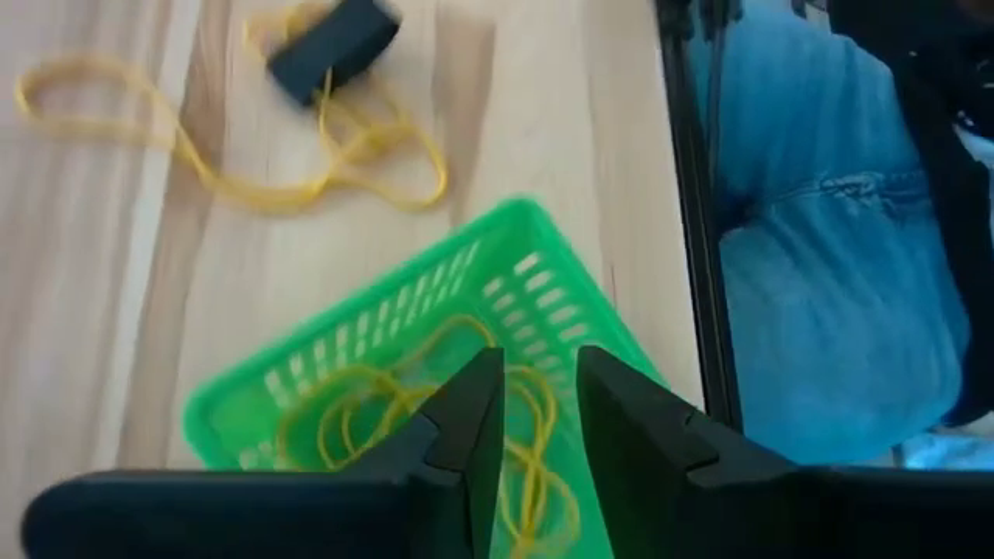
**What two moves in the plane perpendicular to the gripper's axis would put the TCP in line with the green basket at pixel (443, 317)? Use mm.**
left by 32, down by 22

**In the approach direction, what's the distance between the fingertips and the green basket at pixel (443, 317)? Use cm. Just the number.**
7.9

